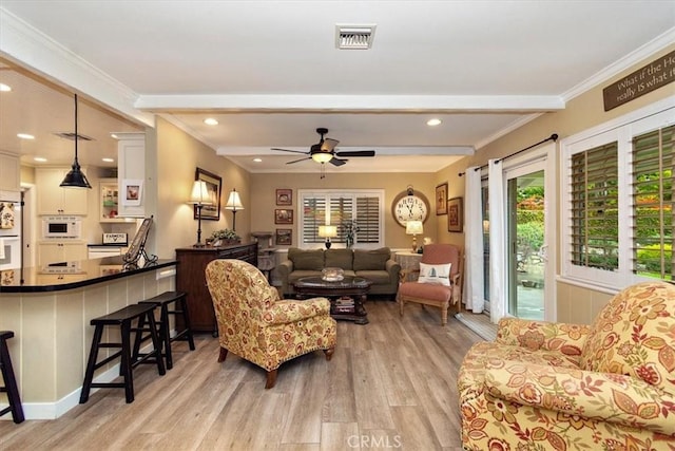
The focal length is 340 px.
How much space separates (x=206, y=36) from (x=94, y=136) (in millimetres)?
3367

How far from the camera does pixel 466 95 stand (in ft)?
10.6

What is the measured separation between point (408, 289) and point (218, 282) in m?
2.74

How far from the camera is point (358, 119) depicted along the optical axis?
392 centimetres

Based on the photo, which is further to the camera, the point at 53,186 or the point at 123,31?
the point at 53,186

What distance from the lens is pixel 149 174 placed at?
3629 mm

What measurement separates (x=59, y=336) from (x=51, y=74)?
182 centimetres

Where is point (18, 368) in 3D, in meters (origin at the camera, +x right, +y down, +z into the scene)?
(-2.18, 0.97, 2.33)

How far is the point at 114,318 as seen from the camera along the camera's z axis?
98.3 inches

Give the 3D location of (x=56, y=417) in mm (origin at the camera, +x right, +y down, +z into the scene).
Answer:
(-1904, 1301, 2312)

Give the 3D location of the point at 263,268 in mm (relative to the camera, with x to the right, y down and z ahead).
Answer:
(-1435, 834, 6586)

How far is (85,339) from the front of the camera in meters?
2.60

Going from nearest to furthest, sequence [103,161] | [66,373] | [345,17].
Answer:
[345,17]
[66,373]
[103,161]

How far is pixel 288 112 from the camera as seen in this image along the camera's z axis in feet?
11.3

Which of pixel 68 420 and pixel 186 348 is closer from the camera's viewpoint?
pixel 68 420

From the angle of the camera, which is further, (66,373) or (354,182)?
(354,182)

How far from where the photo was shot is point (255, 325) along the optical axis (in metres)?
2.75

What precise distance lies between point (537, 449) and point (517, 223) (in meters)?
3.28

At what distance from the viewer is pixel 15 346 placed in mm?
2318

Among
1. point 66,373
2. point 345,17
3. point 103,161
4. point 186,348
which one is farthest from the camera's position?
point 103,161

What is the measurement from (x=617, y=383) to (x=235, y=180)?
5.97 meters

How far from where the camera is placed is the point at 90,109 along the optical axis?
359cm

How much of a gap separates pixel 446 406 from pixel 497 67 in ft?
8.44
